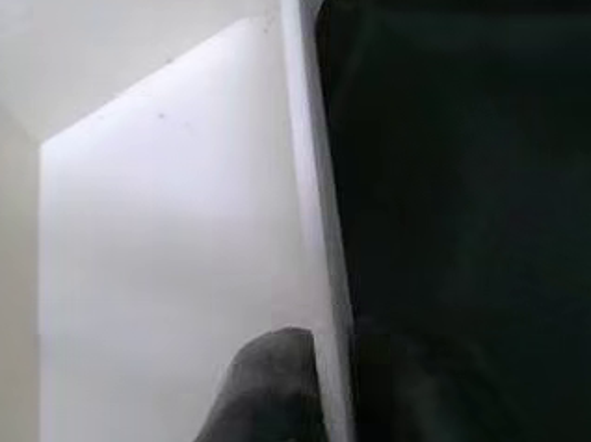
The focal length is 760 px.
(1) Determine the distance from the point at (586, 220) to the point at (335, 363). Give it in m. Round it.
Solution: 0.05
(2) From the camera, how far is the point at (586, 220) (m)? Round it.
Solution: 0.12
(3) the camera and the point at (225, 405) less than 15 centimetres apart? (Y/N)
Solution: Y
